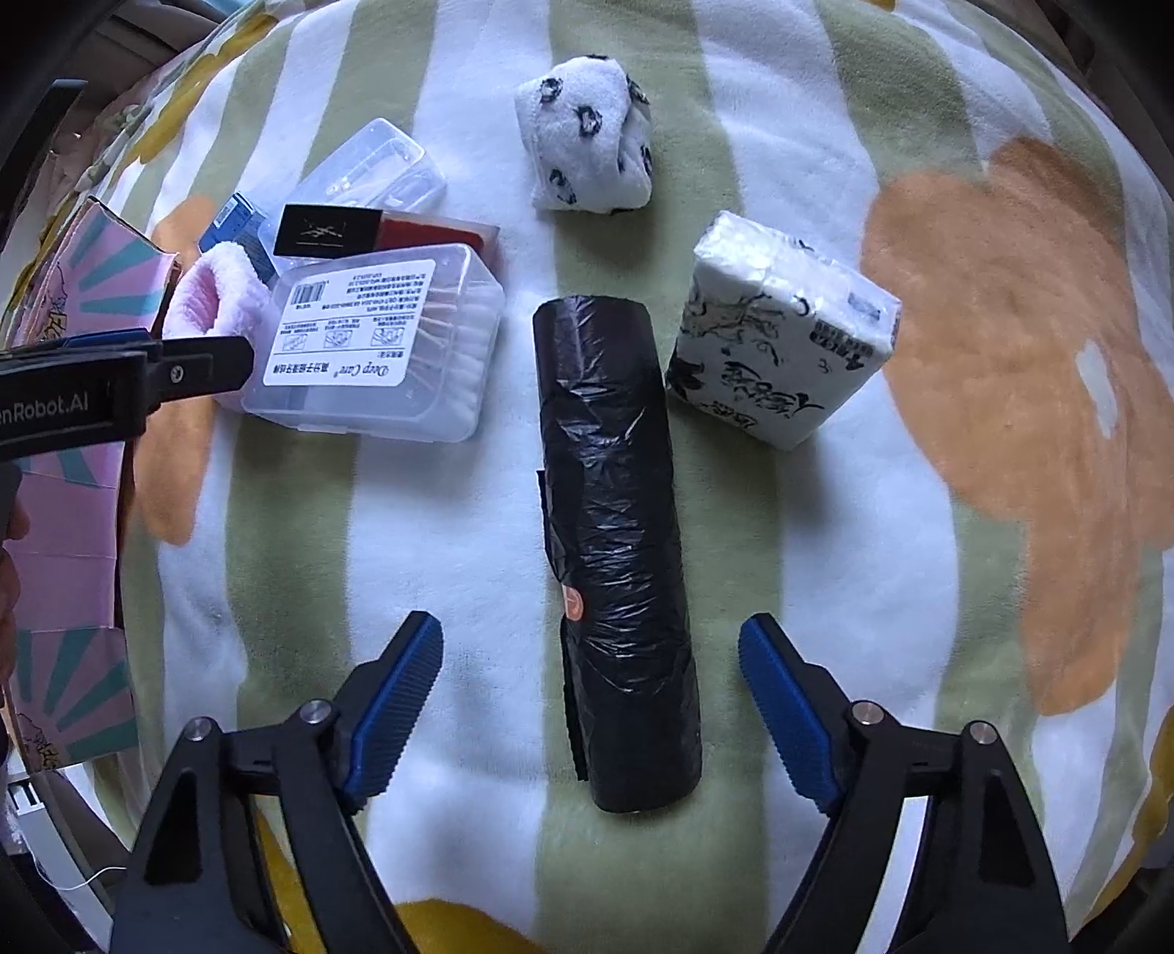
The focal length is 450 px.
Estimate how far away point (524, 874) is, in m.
0.110
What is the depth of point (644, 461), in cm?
11.7
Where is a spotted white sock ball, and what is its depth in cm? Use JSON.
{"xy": [587, 140], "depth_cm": 10.7}
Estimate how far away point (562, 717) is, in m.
0.132
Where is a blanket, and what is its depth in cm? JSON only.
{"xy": [954, 368], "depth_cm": 12.0}
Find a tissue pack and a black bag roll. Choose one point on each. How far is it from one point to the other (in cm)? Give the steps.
Tissue pack: pixel (781, 331), depth ≈ 8.4 cm
Black bag roll: pixel (616, 544), depth ≈ 11.3 cm
Gap in the image plane ≈ 5.8 cm
Depth gap = 11.3 − 8.4 = 2.9 cm
Distance = √(gap in the image plane² + depth gap²) = √(5.8² + 2.9²) = 6.5 cm
